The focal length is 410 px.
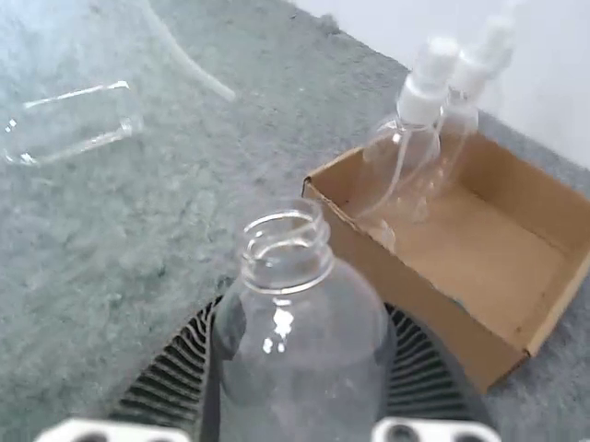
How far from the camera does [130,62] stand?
1.458 ft

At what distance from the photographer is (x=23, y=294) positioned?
0.793 feet

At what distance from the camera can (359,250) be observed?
10.39 inches

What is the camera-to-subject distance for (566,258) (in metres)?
0.34

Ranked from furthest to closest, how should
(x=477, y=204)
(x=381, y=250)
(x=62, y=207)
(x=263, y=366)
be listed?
1. (x=477, y=204)
2. (x=62, y=207)
3. (x=381, y=250)
4. (x=263, y=366)

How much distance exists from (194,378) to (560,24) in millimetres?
464

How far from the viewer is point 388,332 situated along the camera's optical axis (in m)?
0.11

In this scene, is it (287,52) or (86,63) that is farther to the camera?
(287,52)

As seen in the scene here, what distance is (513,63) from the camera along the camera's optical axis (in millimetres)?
445

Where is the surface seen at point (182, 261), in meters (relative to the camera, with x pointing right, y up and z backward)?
(-0.081, -0.026, -0.275)

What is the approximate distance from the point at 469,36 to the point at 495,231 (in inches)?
9.45

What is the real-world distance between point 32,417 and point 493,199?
1.186ft

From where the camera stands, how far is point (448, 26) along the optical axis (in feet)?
1.56

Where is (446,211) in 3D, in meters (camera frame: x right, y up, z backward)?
(0.124, 0.009, -0.363)

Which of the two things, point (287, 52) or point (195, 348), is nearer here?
point (195, 348)

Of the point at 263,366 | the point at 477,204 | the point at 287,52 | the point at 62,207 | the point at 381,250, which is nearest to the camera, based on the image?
the point at 263,366

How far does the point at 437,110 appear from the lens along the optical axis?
0.762 ft

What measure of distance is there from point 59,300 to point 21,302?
20 millimetres

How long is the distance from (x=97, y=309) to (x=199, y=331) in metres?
0.16

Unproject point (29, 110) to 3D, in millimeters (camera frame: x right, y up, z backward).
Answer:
(-237, 96, -358)

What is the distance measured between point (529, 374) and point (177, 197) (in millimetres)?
268

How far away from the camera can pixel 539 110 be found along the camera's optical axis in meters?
0.45
